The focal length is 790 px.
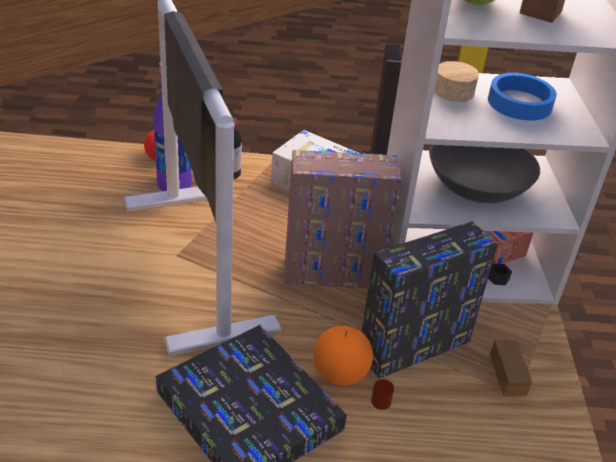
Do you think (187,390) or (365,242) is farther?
(365,242)

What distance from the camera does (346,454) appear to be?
98.4 centimetres

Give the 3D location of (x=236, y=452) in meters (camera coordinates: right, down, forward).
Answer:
(-0.083, 0.260, 0.937)

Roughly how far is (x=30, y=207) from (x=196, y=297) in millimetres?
348

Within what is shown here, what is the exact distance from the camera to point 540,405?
3.490ft

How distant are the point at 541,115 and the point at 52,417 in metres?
0.751

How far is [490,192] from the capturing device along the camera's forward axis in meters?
1.098

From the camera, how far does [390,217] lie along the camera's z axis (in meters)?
1.131

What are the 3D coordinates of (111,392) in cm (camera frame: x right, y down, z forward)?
(-25.4, 20.9, 103.4)

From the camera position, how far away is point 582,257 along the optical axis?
2803mm

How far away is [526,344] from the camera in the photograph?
1.149 metres

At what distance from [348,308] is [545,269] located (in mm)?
330

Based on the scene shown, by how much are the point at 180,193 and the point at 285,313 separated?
0.320m

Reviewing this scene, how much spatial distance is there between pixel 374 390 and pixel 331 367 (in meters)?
0.064

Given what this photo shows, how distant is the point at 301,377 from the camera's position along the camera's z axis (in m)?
1.033

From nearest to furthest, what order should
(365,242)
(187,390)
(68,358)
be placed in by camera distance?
(187,390) < (68,358) < (365,242)

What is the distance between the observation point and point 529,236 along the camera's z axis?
126.3cm

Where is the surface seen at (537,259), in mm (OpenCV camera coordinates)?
(375, 47, 1288)

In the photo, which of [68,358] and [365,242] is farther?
[365,242]

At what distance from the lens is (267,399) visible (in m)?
1.001

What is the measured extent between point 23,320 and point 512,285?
0.728 meters

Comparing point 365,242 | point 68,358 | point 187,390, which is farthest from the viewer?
point 365,242
